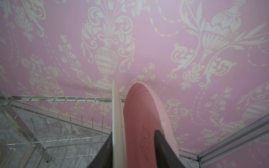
In the gripper's camera frame: up or down to point at the blue-white striped plate at <116, 123>?
=> up
Say whether the arm needs to shift left or right to align with the blue-white striped plate at <116, 123>.
=> left
From where this photo was taken, how far away is the blue-white striped plate at <116, 123>? Roughly is fine.
=> approx. 9 cm
